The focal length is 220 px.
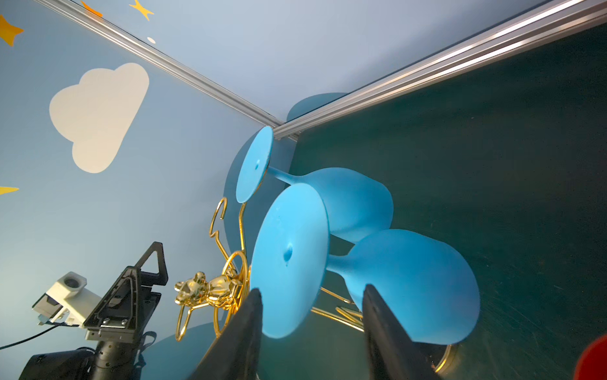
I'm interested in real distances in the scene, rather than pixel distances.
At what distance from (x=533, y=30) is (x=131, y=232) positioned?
92.6cm

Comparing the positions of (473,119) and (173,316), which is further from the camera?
(173,316)

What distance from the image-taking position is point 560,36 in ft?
0.81

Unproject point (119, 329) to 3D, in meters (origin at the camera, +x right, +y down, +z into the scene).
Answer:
(-0.249, 0.176, 0.318)

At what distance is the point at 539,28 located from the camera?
25.0 cm

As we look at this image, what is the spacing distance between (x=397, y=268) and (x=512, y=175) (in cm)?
26.9

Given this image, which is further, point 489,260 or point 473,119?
point 473,119

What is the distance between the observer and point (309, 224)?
0.388 feet

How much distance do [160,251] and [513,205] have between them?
564 mm

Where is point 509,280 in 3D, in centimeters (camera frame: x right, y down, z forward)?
(25.2, 10.3, 27.2)

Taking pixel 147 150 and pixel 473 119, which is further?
pixel 147 150

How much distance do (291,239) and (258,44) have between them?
1.604ft

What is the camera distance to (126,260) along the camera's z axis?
652 mm

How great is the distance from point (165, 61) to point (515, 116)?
837mm

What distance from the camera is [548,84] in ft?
0.93

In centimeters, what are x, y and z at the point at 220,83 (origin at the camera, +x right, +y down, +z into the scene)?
(-26.6, -32.4, 69.0)

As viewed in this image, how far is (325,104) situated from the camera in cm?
63.4

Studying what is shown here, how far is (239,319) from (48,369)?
45.2cm

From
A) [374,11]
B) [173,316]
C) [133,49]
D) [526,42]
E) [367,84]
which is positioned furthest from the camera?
[173,316]

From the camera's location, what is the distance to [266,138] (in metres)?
0.21

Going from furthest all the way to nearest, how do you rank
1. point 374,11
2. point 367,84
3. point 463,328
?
point 367,84, point 374,11, point 463,328

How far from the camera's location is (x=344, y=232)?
25.6 cm

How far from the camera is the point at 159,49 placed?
2.015 feet
